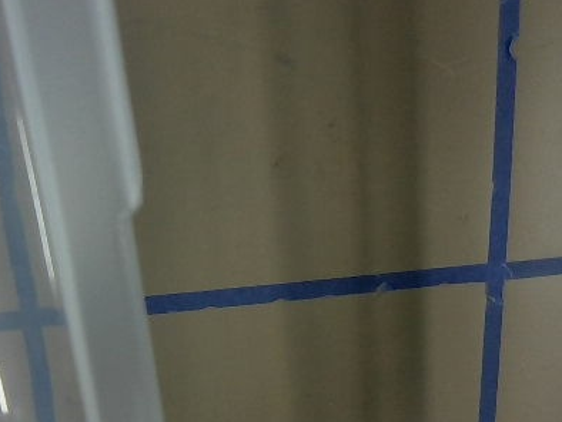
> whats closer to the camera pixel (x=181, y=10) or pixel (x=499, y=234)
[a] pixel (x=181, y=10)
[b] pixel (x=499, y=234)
a
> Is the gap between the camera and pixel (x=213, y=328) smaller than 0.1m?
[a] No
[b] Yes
a
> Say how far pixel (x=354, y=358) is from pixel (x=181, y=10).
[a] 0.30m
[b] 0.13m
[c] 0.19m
c
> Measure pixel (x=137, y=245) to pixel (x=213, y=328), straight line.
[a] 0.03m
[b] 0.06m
b
